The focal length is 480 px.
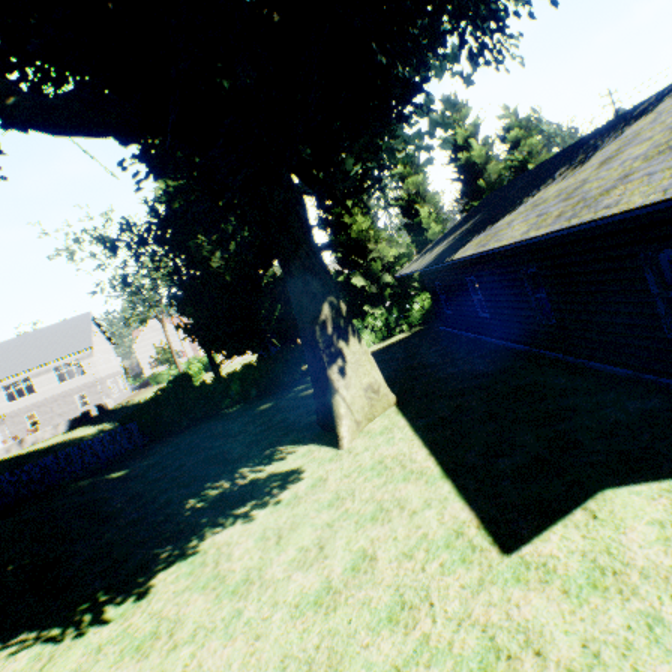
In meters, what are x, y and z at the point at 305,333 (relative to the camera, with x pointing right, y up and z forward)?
(-0.86, 0.10, 14.83)

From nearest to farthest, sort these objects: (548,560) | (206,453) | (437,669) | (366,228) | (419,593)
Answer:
(437,669) < (548,560) < (419,593) < (206,453) < (366,228)

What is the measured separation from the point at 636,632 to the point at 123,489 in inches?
683

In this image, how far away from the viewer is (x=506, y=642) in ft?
16.3

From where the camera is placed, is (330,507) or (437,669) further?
(330,507)

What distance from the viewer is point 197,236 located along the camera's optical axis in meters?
34.3

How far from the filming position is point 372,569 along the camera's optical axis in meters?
7.21

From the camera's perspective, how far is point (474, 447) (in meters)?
9.65

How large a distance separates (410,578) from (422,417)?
640 cm

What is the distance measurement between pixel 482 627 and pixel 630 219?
22.0ft

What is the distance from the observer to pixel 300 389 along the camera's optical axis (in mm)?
24791

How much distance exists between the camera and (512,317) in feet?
48.6

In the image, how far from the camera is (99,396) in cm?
5684

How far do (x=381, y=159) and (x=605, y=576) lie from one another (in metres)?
17.0

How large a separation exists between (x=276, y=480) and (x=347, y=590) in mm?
5989

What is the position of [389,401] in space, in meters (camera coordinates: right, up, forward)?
(1.70, -1.98, 14.82)

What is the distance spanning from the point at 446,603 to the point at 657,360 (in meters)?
6.09

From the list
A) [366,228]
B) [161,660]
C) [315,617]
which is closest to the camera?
[315,617]

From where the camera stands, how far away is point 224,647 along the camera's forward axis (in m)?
7.01

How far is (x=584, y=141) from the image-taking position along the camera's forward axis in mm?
14408

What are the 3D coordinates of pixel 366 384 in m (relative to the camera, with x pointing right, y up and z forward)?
(0.99, -1.43, 14.43)

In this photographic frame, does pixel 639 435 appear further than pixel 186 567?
No
